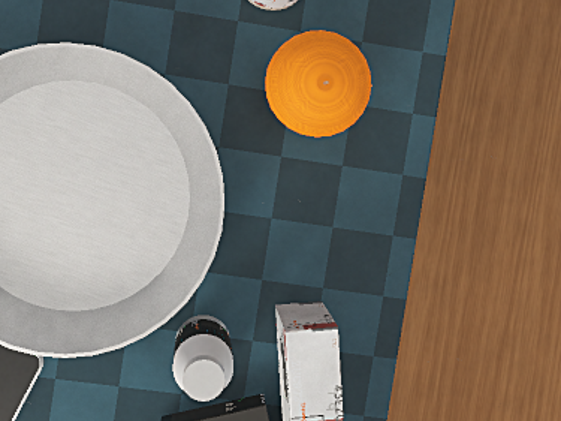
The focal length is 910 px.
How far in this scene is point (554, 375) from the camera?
167.1 cm

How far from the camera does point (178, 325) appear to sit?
2.488 ft

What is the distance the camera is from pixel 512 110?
5.275 ft

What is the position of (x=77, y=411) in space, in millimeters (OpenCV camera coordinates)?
(-167, 164, 759)

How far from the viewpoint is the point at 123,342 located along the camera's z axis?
0.710m

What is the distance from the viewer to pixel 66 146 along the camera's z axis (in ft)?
2.392

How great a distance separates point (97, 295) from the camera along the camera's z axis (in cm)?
74.5

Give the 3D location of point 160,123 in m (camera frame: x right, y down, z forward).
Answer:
(-0.097, -0.070, 0.734)

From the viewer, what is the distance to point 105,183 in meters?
0.735

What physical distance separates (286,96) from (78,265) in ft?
0.725

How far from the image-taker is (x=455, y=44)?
1585 millimetres

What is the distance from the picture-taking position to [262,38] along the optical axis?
2.419ft

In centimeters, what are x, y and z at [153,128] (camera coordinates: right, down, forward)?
(-10.3, -6.6, 73.4)
